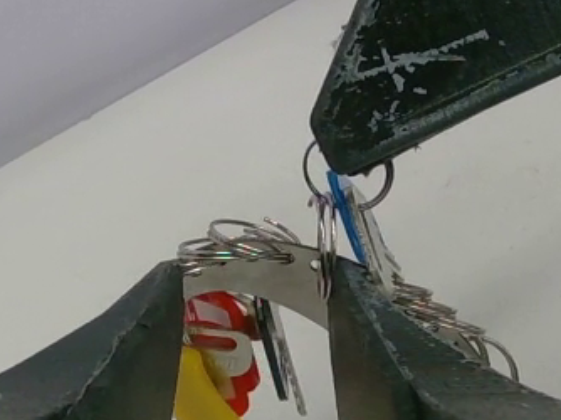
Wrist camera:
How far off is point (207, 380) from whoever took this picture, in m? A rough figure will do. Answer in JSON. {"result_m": 0.18}
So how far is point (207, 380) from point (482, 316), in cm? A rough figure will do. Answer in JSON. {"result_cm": 23}
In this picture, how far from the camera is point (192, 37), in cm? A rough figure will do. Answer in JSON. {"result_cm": 72}
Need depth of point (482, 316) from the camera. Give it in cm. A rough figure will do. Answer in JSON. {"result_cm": 36}
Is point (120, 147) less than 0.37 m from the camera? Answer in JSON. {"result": false}
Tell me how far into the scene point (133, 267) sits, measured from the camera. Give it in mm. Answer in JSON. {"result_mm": 461}
